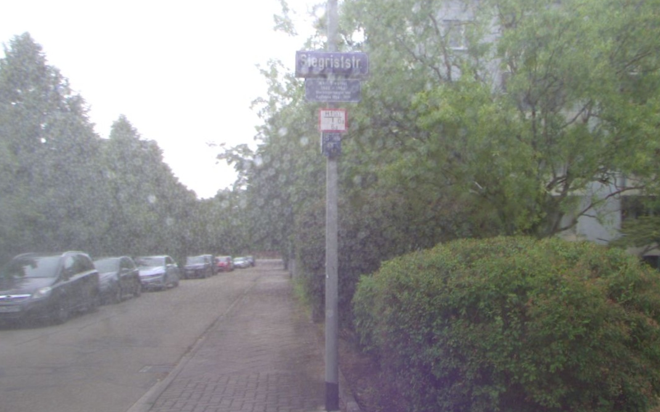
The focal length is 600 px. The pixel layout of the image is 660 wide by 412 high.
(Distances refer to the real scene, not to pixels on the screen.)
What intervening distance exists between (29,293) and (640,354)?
12.2m

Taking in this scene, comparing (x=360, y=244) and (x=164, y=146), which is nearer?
(x=360, y=244)

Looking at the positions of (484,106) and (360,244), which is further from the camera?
(484,106)

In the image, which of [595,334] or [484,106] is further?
[484,106]

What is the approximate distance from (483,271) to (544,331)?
0.51 m

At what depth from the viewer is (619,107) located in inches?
282

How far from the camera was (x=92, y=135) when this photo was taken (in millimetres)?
26359

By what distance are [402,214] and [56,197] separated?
17.1 meters

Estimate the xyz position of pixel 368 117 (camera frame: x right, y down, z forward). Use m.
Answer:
(0.46, -1.02, 7.47)

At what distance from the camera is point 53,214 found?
81.1 feet

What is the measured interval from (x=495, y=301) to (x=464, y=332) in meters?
0.24

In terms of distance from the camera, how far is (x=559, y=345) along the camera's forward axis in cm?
327

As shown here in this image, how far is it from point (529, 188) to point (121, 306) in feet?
43.6

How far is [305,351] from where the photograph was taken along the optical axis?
28.5ft

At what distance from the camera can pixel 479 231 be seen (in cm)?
661

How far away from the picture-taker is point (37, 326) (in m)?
12.7

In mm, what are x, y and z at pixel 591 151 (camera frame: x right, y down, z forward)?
(3113, -611, 7406)

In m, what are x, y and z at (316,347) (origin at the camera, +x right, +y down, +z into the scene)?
(-0.21, 2.02, 8.85)

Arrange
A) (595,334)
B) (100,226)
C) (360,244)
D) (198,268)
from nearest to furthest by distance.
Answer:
(595,334)
(360,244)
(100,226)
(198,268)

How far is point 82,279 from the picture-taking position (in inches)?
572

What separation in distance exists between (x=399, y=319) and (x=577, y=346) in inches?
44.3

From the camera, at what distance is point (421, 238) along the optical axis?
6395 millimetres

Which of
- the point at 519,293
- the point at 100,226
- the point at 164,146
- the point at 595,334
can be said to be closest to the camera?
the point at 595,334
